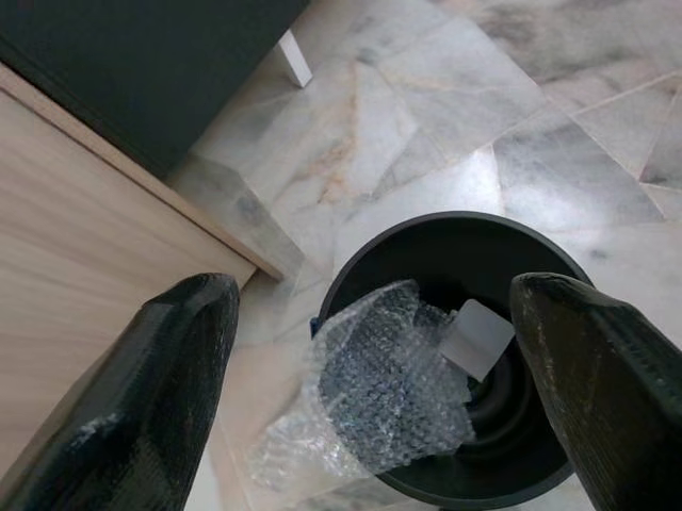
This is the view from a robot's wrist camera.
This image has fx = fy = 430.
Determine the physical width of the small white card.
87 mm
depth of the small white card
659 mm
